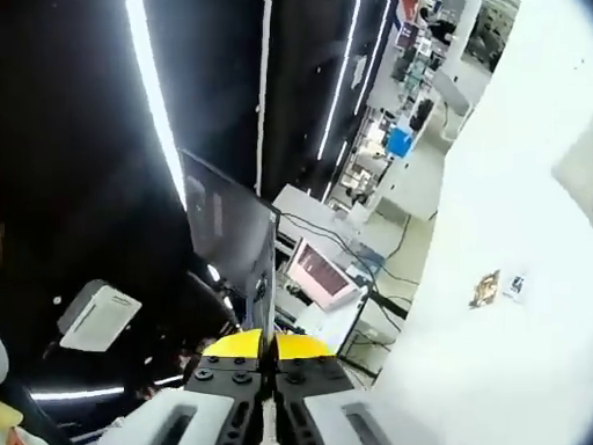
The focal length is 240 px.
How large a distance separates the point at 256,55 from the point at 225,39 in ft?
1.852

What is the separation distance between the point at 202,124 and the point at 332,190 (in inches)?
151.96

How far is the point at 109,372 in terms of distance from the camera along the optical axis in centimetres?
258.8

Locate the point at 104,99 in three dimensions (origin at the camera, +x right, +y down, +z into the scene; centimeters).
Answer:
(-138.2, -93.6, 122.3)

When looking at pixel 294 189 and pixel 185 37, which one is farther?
pixel 294 189

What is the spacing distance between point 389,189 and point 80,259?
3.505 metres

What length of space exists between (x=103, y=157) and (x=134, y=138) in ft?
1.070

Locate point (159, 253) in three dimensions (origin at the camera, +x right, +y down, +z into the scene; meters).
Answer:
(-1.696, 0.385, 2.691)

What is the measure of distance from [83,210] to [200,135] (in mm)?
1474

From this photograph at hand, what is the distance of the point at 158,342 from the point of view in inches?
141.95

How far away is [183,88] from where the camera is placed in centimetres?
186.1

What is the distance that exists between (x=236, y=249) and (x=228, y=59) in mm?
2258

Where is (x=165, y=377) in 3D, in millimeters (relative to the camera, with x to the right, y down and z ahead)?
(-2663, 3291, 3847)

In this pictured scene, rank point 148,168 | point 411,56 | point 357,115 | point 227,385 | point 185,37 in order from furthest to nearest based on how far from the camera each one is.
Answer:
point 357,115
point 411,56
point 148,168
point 185,37
point 227,385

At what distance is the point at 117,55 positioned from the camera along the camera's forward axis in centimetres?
109.9

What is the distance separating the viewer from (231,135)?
287.7 centimetres

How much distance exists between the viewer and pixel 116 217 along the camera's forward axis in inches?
74.07

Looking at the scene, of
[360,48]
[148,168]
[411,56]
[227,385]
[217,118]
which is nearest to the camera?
[227,385]

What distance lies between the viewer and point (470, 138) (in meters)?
0.720

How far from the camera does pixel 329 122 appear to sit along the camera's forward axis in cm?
526.1

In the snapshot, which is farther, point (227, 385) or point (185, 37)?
point (185, 37)

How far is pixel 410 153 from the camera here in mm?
2371

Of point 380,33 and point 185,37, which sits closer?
point 185,37
